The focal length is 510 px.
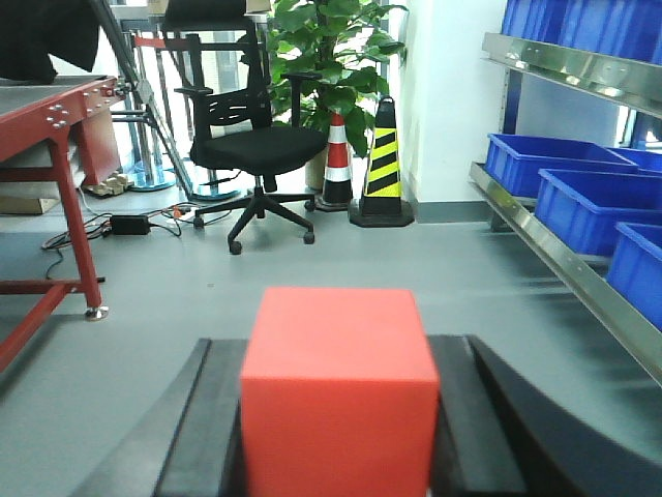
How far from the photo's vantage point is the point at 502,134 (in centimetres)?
219.2

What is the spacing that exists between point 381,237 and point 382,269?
1.087ft

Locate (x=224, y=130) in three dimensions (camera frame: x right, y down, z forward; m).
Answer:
(-0.547, -0.513, 2.639)

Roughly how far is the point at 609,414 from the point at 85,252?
1710 mm

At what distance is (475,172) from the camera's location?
7.450ft

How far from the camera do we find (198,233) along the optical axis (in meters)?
2.568

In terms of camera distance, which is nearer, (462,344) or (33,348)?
(462,344)

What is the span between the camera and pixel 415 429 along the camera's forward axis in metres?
0.084

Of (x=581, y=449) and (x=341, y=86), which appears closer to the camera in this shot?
(x=581, y=449)

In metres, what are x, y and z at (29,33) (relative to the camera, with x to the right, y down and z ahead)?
(-1.045, -0.683, 1.787)

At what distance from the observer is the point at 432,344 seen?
0.094m

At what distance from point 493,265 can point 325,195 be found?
1048 mm

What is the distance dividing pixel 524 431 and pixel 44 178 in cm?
186.2

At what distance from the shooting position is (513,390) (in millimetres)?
82

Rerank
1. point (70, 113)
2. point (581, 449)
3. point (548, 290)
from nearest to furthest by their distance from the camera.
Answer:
point (581, 449)
point (70, 113)
point (548, 290)

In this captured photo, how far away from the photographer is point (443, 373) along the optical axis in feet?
0.292

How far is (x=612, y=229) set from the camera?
1.435 meters

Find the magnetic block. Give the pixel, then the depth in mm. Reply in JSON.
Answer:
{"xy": [337, 387], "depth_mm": 81}
